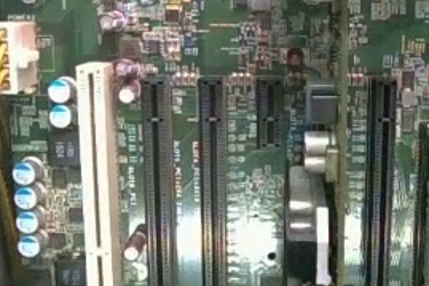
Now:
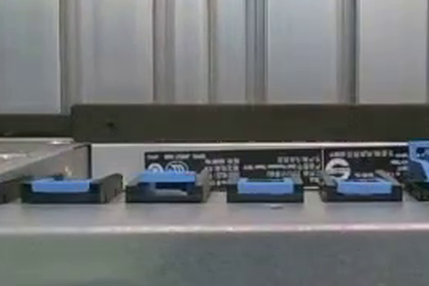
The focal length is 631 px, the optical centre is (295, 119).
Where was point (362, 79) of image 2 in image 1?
out of view
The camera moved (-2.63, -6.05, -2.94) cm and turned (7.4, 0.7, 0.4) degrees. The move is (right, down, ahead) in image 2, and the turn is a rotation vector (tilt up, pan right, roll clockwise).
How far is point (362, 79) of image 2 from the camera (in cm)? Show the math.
Match in image 1: out of view, so can't triangulate
Depth ≈ 27.2 cm
